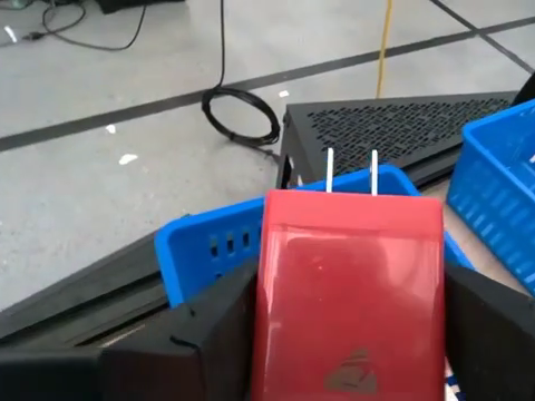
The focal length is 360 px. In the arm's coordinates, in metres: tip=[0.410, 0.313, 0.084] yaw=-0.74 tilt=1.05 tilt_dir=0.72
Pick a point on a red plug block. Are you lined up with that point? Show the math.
Red plug block: at (348, 344)
Going straight down, the gripper lands at: (341, 267)
Offset right in the picture ≈ -0.003 m
Offset up in the picture ≈ -0.027 m
Picture right, in the arm's axes = (cos(yaw), sin(yaw)) = (cos(-0.74), sin(-0.74)) = (0.738, -0.674)
Picture up, in the arm's axes = (-sin(yaw), cos(yaw)) = (0.674, 0.738)
Move = offset right × picture right + offset up × picture up = -0.003 × (0.738, -0.674) + (-0.027) × (0.674, 0.738) = (-0.020, -0.018) m
New position = tip + move = (0.410, 0.313) + (-0.020, -0.018) = (0.390, 0.295) m
Distance to move = √((-0.020)² + (-0.018)²) = 0.027 m
Lined up (within 0.02 m)? 0.027 ≥ 0.02, so no
